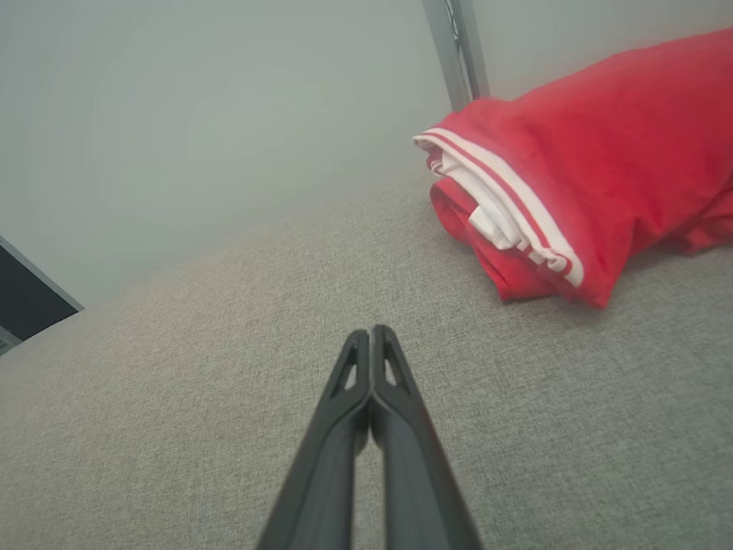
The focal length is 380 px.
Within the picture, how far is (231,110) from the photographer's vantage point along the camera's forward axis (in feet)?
2.22

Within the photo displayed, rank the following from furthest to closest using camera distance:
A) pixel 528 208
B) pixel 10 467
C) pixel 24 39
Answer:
pixel 24 39, pixel 10 467, pixel 528 208

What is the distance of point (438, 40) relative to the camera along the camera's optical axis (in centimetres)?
64.8

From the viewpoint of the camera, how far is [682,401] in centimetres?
14.7

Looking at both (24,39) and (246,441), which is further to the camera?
(24,39)

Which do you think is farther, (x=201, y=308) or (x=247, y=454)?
(x=201, y=308)

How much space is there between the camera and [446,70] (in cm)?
67.5

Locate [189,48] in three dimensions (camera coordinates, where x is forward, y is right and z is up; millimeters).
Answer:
(619, -281, 359)

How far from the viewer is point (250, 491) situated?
19.3 cm

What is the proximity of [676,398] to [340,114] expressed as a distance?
0.67 m

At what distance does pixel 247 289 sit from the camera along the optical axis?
1.132 feet

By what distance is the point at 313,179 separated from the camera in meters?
0.76

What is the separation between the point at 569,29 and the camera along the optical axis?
0.65 metres

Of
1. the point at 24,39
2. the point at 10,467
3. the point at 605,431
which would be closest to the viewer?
the point at 605,431

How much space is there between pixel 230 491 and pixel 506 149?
25.1 centimetres

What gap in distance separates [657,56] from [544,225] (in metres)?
0.14

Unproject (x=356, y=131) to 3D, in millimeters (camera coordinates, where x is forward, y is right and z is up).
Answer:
(716, -18, 264)

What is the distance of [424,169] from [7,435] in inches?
19.85

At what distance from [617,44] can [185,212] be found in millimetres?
843

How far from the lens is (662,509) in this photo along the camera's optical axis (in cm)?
12.5

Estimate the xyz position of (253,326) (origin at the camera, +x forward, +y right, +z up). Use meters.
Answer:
(0.296, -0.090, -0.041)

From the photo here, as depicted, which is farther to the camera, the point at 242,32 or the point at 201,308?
the point at 242,32

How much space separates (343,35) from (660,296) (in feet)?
2.05
